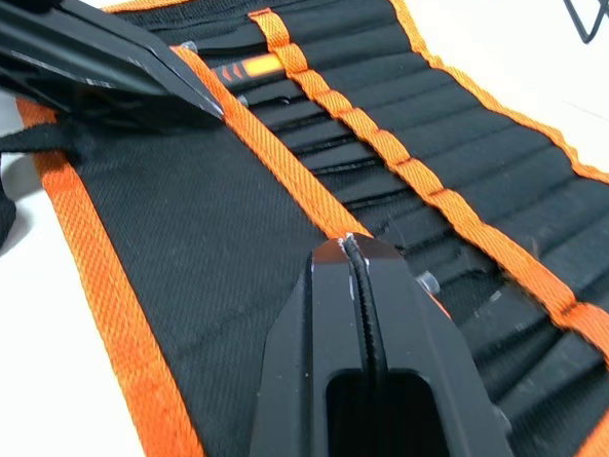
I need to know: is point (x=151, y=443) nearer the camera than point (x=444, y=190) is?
yes
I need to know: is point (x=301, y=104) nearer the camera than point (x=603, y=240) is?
no
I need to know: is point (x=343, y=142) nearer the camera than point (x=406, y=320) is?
no
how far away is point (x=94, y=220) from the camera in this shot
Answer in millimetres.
111 mm
